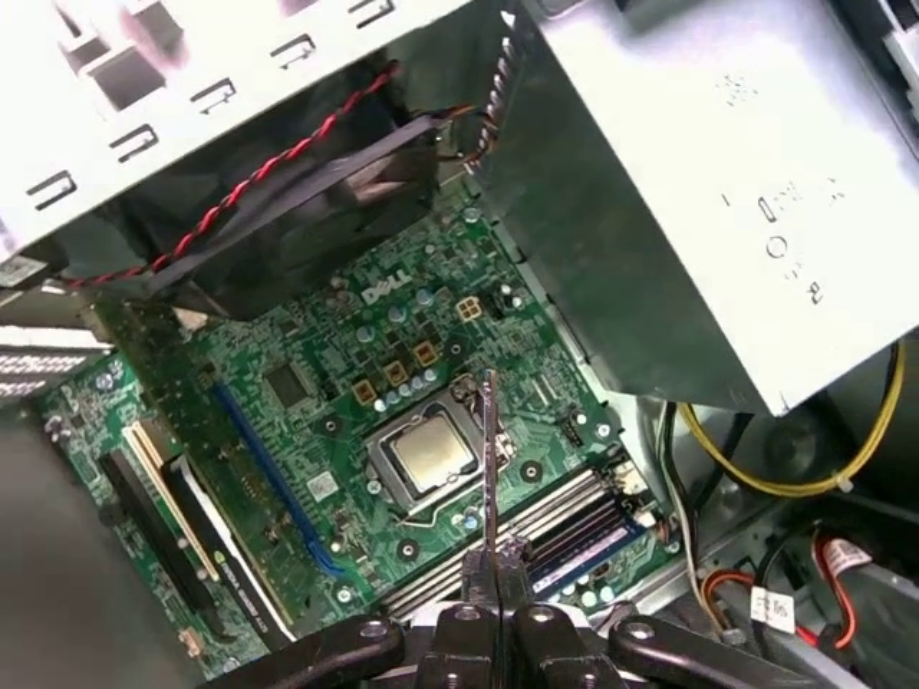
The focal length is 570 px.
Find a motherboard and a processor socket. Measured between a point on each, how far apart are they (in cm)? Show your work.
Motherboard: pixel (302, 444), depth ≈ 29.0 cm
Processor socket: pixel (425, 452), depth ≈ 28.8 cm
Difference across the image ≈ 6.3 cm
Depth difference = 29.0 − 28.8 = 0.2 cm
Distance = √(difference across the image² + depth difference²) = √(6.3² + 0.2²) = 6.3 cm
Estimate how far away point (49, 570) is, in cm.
23.9
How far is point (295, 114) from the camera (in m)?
0.15
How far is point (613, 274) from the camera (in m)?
0.21
